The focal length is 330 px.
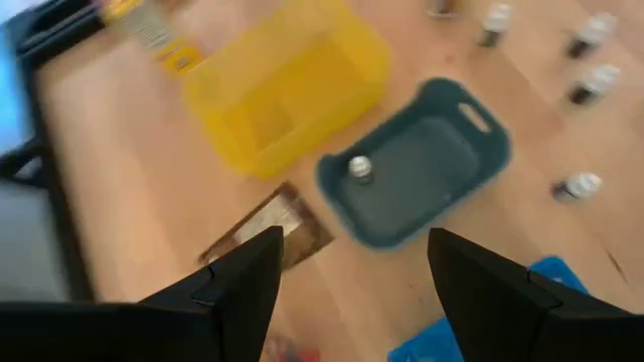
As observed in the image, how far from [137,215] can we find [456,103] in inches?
14.52

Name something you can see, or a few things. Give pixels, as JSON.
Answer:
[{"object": "brown packet", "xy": [269, 226]}]

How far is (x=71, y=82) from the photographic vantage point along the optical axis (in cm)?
45.1

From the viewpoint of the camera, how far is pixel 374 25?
38.4 cm

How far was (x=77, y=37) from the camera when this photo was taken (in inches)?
18.29

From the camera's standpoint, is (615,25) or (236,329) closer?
(236,329)

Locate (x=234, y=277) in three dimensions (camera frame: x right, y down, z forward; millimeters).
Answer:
(-19, 20, 69)

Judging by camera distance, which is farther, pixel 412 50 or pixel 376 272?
pixel 412 50

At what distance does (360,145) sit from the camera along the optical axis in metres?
0.318

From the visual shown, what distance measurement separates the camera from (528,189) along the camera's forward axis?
309mm

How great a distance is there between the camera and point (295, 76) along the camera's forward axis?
0.386 metres

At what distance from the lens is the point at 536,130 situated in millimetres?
321

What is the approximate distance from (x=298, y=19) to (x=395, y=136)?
0.168 m

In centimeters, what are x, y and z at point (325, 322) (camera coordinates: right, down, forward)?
(0.0, 13.3, 31.4)

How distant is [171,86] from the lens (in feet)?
1.369

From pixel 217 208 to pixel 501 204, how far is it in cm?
29.4

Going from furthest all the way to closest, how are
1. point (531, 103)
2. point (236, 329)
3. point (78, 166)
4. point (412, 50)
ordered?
point (78, 166) → point (412, 50) → point (531, 103) → point (236, 329)

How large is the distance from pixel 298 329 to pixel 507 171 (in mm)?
256
